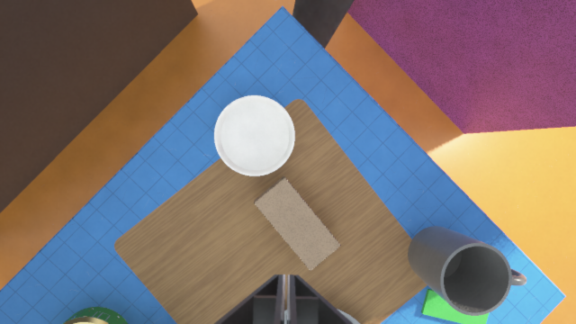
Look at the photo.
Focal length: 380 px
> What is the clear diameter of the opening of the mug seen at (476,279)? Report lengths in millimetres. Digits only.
68
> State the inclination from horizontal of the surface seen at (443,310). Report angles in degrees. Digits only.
0
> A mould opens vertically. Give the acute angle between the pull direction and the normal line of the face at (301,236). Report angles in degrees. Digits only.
0
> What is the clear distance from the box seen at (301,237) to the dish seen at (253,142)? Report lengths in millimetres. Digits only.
12
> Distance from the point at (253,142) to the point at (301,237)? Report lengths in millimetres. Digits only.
123
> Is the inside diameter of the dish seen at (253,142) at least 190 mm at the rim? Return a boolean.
false
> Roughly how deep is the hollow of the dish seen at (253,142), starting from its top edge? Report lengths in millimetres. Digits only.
17
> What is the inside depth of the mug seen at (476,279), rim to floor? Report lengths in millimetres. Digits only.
87
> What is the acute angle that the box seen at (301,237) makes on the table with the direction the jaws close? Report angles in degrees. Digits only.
49
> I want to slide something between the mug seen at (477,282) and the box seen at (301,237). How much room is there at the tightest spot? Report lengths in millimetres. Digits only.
89
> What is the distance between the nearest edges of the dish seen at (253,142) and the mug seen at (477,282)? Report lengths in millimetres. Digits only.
184
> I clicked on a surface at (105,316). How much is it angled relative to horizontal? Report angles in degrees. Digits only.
89
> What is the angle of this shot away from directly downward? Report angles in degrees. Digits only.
4
